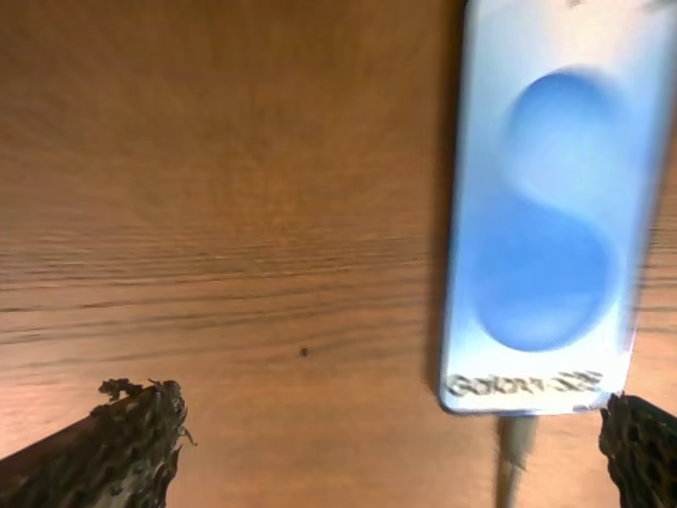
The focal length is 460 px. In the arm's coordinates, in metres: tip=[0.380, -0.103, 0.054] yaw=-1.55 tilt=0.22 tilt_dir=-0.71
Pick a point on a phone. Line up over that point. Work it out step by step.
Phone: pixel (571, 76)
Going straight down, the gripper lands at: (370, 296)
Offset right in the image ≈ 0.061 m
Offset up in the image ≈ 0.073 m
Image right, in the arm's axes = (cos(yaw), sin(yaw)) = (cos(-1.55), sin(-1.55)) = (0.021, -1.000)
Image up, in the arm's axes = (-sin(yaw), cos(yaw)) = (1.000, 0.021)
Move = offset right * image right + offset up * image up = 0.061 * (0.021, -1.000) + 0.073 * (1.000, 0.021) = (0.074, -0.059) m
Goal = tip + move = (0.380, -0.103) + (0.074, -0.059) = (0.454, -0.162) m
Distance to move = sqrt(0.074^2 + (-0.059)^2) = 0.095 m
Lined up to begin with (within 0.02 m)? 0.095 >= 0.02, so no
